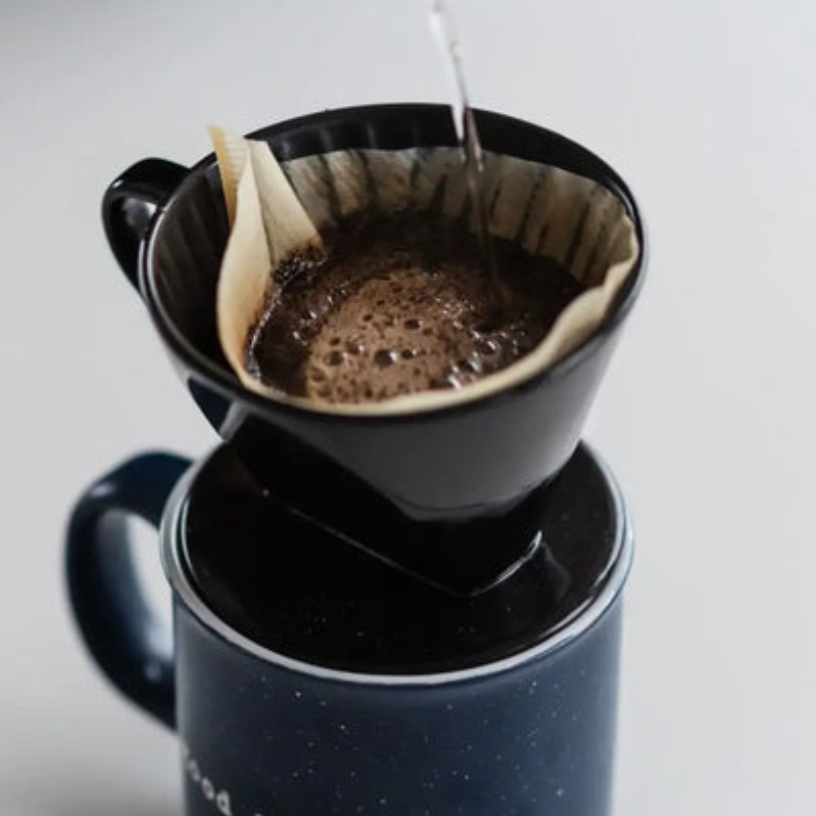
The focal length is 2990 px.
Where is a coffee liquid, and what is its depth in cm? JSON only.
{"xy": [403, 313], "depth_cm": 66.4}
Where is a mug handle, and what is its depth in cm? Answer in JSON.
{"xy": [119, 585], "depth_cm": 78.6}
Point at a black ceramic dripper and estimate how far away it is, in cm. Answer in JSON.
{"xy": [371, 461], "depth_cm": 62.0}
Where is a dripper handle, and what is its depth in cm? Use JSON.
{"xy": [138, 207], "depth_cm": 67.1}
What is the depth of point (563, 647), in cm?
67.5
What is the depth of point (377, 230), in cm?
68.3
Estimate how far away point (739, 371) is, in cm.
92.2
